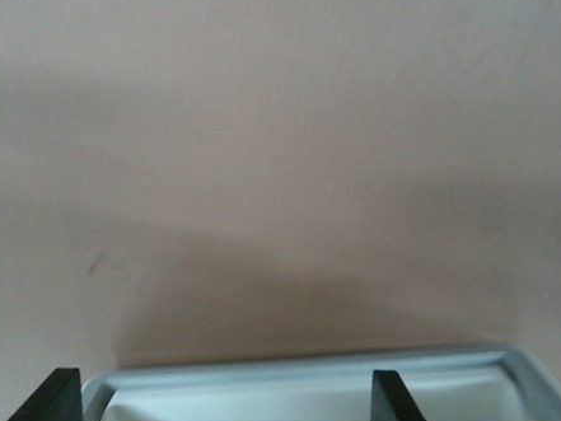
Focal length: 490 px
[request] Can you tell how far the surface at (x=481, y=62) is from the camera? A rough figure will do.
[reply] 11 in
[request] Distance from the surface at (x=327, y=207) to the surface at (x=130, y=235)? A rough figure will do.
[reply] 5 in
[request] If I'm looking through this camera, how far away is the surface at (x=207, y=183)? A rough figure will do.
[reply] 12 in
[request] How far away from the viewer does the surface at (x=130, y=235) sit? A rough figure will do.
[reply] 12 in
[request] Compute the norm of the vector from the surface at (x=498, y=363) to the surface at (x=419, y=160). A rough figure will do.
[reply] 5 in
